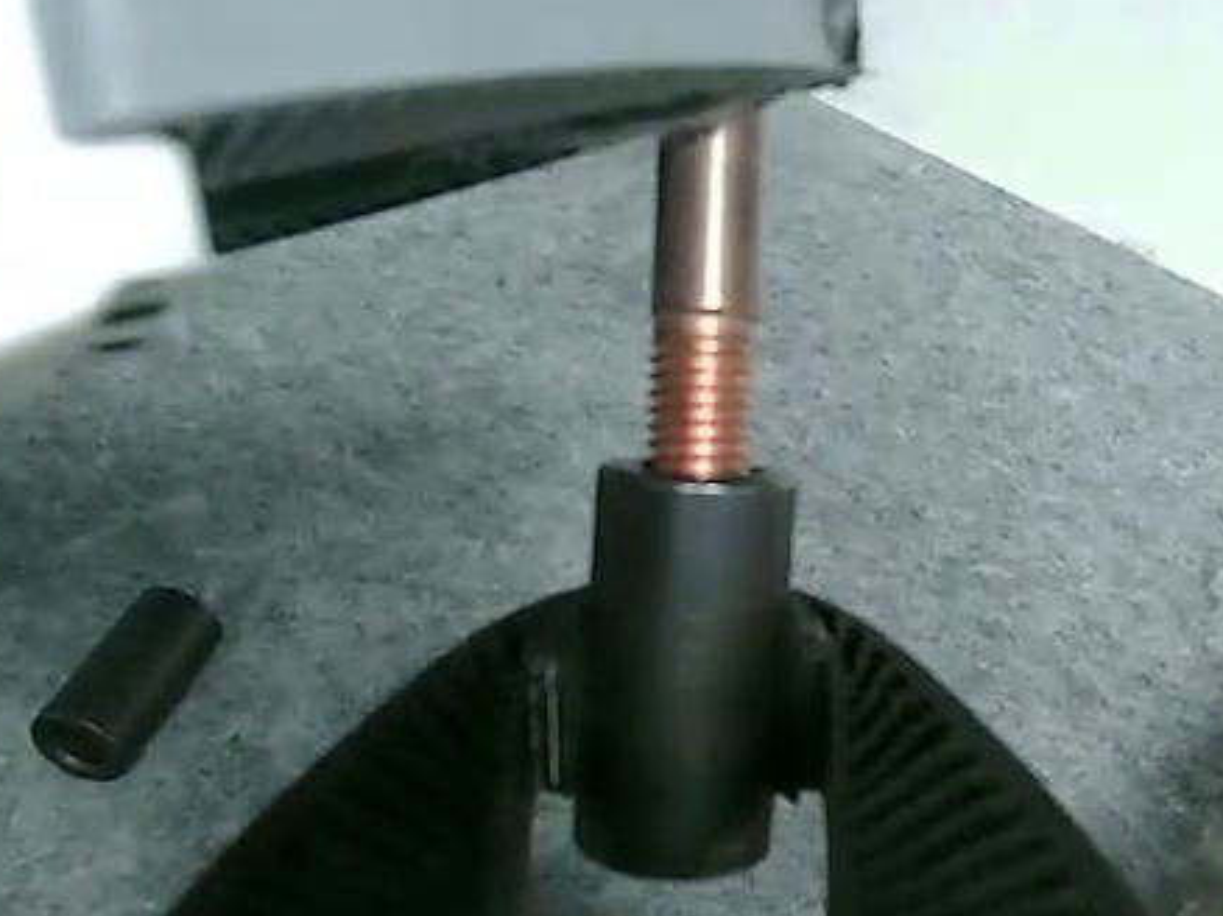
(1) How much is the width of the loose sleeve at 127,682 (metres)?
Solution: Probably around 0.019 metres.
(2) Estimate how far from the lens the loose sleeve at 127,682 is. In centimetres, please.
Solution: It's roughly 22.8 centimetres from the lens.
